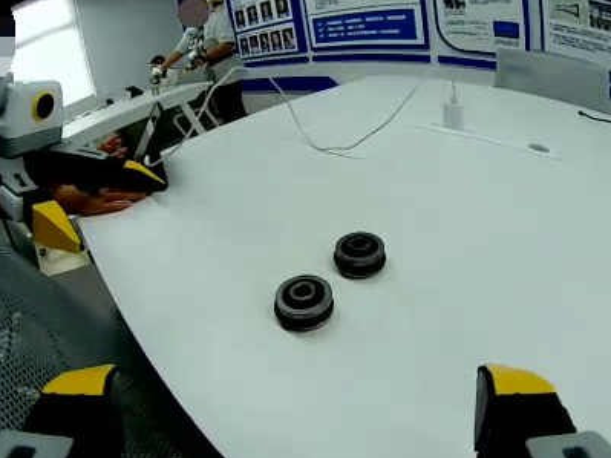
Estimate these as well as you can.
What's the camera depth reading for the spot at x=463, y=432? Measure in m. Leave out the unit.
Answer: 0.144
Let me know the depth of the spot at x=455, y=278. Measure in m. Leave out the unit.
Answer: 0.250
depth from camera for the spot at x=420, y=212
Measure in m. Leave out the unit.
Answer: 0.341
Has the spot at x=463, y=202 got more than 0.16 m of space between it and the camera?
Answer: yes
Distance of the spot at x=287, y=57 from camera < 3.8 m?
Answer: yes
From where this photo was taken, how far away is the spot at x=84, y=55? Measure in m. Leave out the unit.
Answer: 3.161
